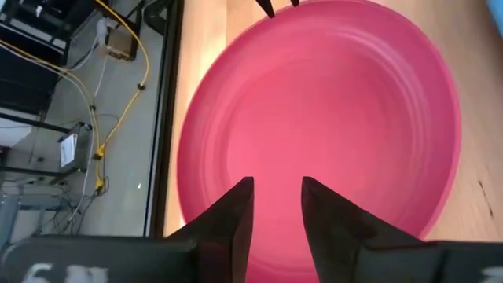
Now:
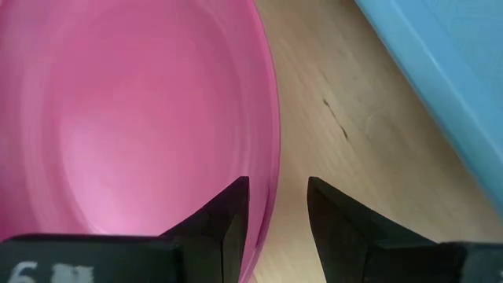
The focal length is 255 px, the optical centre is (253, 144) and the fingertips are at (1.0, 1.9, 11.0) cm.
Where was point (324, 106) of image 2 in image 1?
[478, 187]
